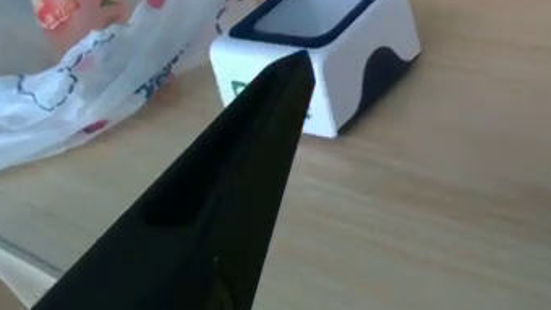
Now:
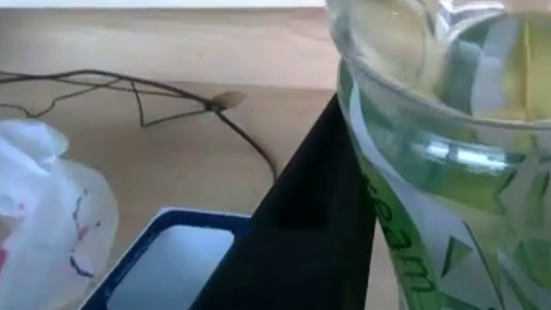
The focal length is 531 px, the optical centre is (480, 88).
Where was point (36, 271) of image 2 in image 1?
[190, 13]
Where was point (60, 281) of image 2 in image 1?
[208, 33]
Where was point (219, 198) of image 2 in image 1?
hidden
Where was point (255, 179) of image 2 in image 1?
out of view
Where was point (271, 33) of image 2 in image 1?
out of view
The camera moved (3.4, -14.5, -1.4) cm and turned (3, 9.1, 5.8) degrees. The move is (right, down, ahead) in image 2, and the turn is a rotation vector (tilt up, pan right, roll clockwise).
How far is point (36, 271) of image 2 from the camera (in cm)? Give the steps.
In image 1: (190, 13)
Lens distortion: small
Without the rotation = (190, 13) rotated by (-3, -9.1, -5.8) degrees = (65, 72)
Shift in y = 72 - 271 = -199 px
Pixels from centre = 72 - 88 = -16 px
Depth = (focal length · move down - pixels from centre · move ahead) / shift = (531 · (-14.5) - (-16) · (-1.4)) / (-199) = (-7699.5 - 22.4) / (-199) = -7721.9 / (-199) = 38.8 cm
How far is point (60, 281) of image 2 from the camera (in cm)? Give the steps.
In image 1: (208, 33)
Lens distortion: small
Without the rotation = (208, 33) rotated by (-3, -9.1, -5.8) degrees = (89, 92)
Shift in y = 92 - 281 = -189 px
Pixels from centre = 92 - 88 = 4 px
Depth = (focal length · move down - pixels from centre · move ahead) / shift = (531 · (-14.5) - 4 · (-1.4)) / (-189) = (-7699.5 - (-5.6)) / (-189) = -7693.9 / (-189) = 40.7 cm
